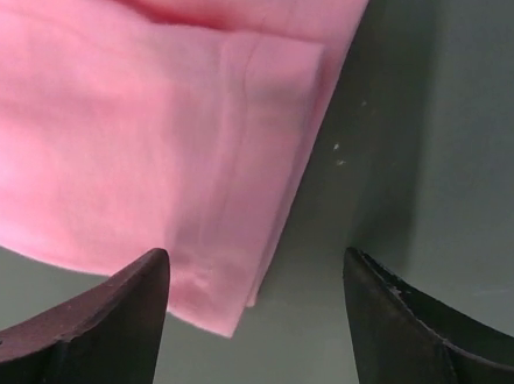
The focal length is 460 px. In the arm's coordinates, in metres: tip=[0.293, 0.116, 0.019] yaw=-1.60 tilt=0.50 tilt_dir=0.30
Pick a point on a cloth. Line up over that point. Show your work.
Cloth: at (115, 77)
Where the gripper would land: (256, 254)
Offset right in the picture ~ -0.043 m
Offset up in the picture ~ 0.056 m
Picture right, in the arm's axes = (cos(yaw), sin(yaw)) = (cos(-1.60), sin(-1.60)) = (-0.029, -1.000)
Picture up, in the arm's axes = (-sin(yaw), cos(yaw)) = (1.000, -0.029)
Move = offset right * picture right + offset up * picture up = -0.043 * (-0.029, -1.000) + 0.056 * (1.000, -0.029) = (0.057, 0.041) m
Target = tip + move = (0.293, 0.116) + (0.057, 0.041) = (0.350, 0.157) m
Length of the move = sqrt(0.057**2 + 0.041**2) = 0.070 m
Lined up before moving (within 0.02 m)? 0.070 >= 0.02, so no
